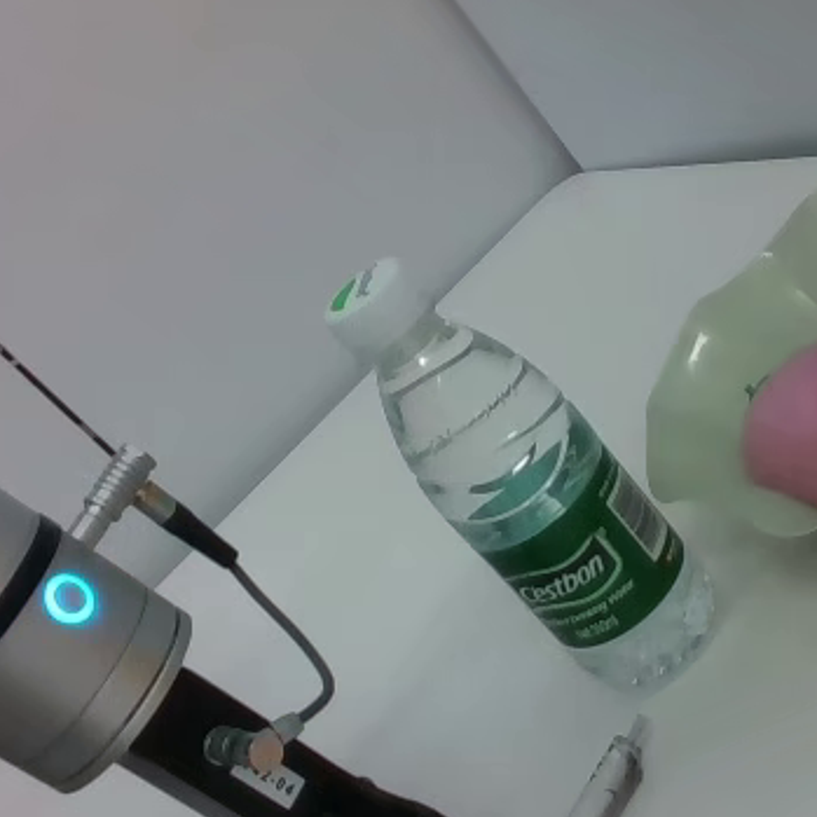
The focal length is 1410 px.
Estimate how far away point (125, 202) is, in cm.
87.5
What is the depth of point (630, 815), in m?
0.47
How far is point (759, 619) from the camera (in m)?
0.51
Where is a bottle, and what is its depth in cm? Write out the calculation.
Position in the image: (506, 457)
Endpoints: (351, 284), (687, 662)
Size in pixels = √((687 - 351)² + (662 - 284)²) = 506 px
Actual size ≈ 17.9 cm
Distance = focal length · actual size / size in pixels = 1410 · 17.9 / 506 = 49.9 cm
